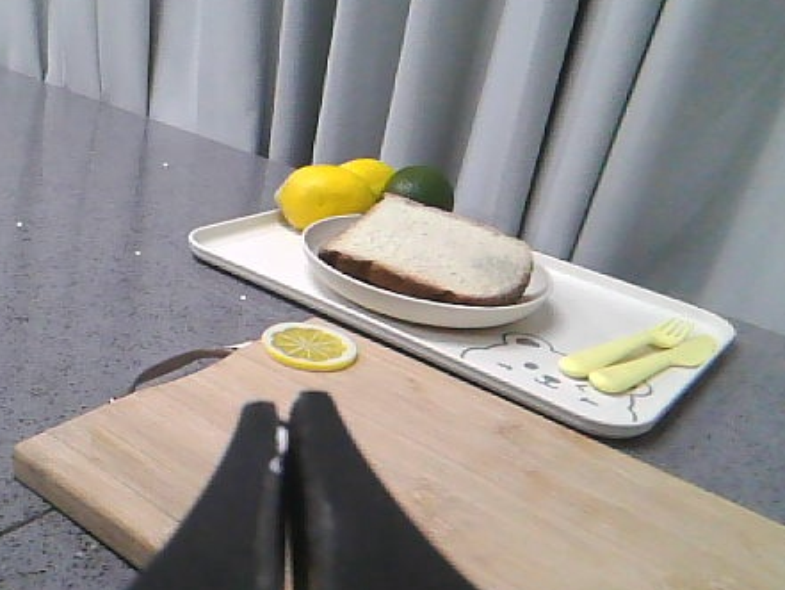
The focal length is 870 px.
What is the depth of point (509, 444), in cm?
45.9
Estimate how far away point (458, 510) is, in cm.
39.9
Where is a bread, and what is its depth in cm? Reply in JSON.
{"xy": [410, 248], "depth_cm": 64.6}
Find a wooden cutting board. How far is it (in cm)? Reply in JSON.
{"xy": [638, 573], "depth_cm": 37.4}
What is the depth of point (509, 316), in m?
0.612
